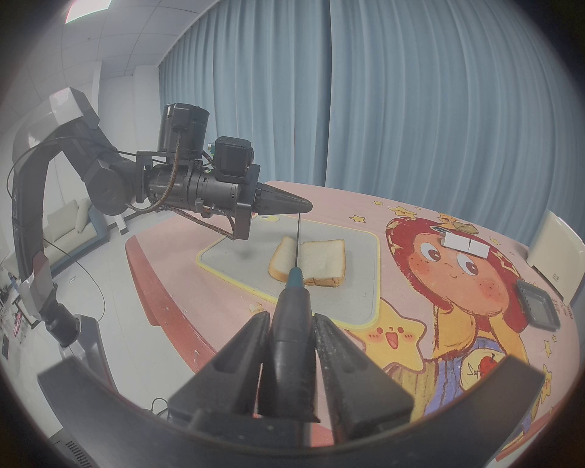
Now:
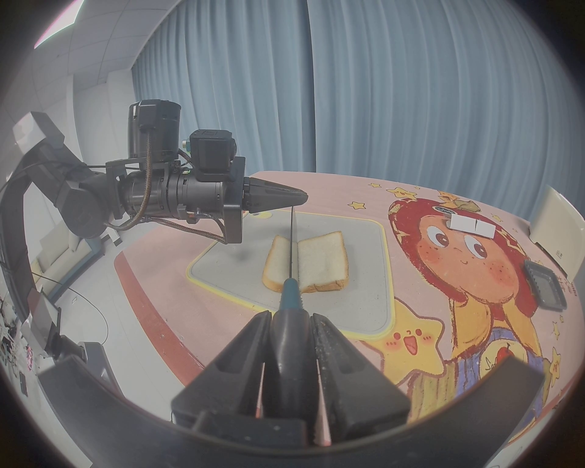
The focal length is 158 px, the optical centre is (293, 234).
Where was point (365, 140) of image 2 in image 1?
[374, 159]
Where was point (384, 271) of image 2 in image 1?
[374, 275]
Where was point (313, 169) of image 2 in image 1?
[323, 182]
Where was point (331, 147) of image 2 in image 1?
[341, 163]
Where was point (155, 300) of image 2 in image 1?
[164, 279]
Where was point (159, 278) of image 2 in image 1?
[170, 260]
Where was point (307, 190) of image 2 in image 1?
[313, 201]
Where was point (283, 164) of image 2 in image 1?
[294, 174]
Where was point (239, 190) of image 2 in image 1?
[251, 193]
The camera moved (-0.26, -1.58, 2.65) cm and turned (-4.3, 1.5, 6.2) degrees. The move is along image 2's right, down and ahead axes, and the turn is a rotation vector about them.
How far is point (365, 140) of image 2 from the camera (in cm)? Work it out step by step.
In image 1: (374, 159)
Lens distortion: too large to triangulate
Estimated depth: about 75.3 cm
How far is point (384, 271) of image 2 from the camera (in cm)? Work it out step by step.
In image 1: (374, 275)
Lens distortion: too large to triangulate
Estimated depth: about 16.8 cm
